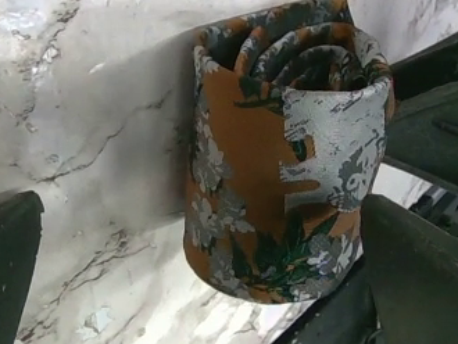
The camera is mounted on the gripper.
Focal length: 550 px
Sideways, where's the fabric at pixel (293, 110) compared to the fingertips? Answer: Right: 2.5 centimeters.
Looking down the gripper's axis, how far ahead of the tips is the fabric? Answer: Approximately 1.5 centimeters.
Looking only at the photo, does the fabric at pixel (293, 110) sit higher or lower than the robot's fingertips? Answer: Higher.
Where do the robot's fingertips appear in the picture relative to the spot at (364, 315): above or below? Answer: Above.
